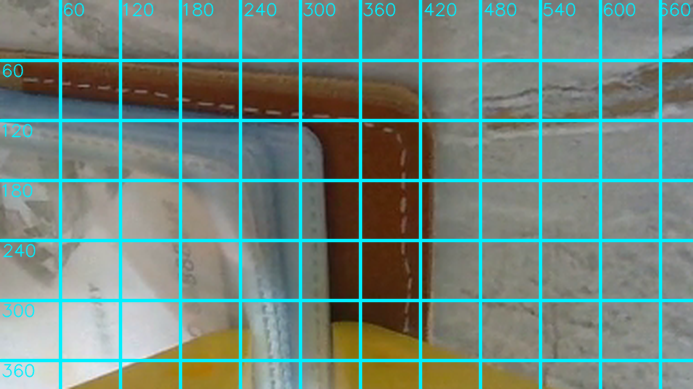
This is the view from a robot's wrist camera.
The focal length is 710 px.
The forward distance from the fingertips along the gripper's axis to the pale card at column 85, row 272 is 0.010 m.
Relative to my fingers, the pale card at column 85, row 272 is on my left.
